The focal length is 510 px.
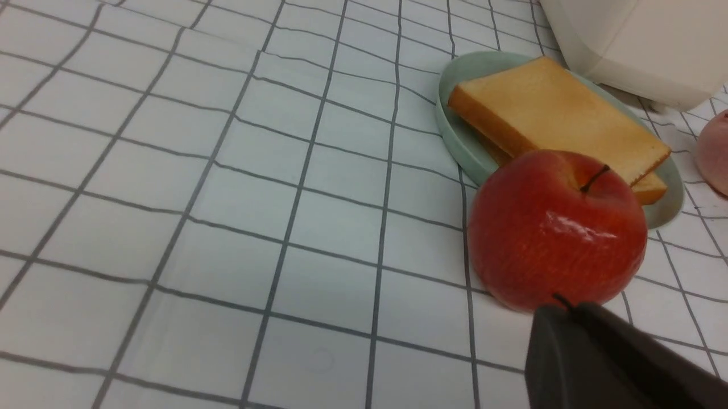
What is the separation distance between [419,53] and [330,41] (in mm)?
76

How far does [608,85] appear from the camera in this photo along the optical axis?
44.2 centimetres

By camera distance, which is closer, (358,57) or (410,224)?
(410,224)

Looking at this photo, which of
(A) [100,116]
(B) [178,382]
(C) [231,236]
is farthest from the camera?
(A) [100,116]

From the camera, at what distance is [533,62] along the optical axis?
1.242ft

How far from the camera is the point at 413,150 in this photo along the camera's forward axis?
32.7cm

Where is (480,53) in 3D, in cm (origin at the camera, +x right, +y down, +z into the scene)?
(8.8, -12.3, 40.1)

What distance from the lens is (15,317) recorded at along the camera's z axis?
0.615ft

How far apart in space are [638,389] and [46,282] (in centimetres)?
20.4

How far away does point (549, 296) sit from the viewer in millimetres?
226

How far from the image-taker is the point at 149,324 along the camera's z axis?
0.201 meters

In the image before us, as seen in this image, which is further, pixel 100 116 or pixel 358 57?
pixel 358 57

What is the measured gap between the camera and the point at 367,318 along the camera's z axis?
233 mm

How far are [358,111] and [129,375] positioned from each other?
0.211 m

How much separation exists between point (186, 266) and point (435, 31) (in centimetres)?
32.6

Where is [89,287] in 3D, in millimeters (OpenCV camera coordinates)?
(-110, 30, 204)

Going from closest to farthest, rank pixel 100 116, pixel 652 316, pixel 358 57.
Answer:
pixel 100 116
pixel 652 316
pixel 358 57

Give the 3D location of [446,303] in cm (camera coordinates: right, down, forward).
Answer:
(3.9, 4.6, 25.2)

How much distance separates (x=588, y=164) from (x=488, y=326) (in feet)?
0.298

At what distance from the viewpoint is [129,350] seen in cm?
19.2

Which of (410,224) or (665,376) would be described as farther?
(410,224)

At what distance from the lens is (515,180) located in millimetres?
233

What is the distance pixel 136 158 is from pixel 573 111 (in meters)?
0.276
